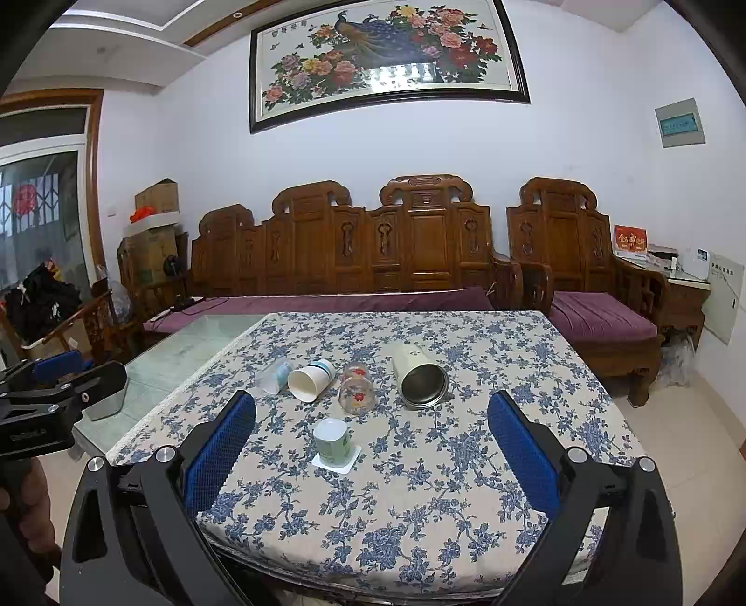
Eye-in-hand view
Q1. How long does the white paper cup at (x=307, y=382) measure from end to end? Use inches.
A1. About 4.0 in

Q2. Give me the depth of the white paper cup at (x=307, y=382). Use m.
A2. About 0.533 m

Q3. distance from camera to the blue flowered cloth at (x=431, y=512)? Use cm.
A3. About 29.4 cm

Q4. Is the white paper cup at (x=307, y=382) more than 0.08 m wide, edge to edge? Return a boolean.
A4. False

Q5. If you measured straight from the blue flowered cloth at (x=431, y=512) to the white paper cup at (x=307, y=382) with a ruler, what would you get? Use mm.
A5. About 334 mm

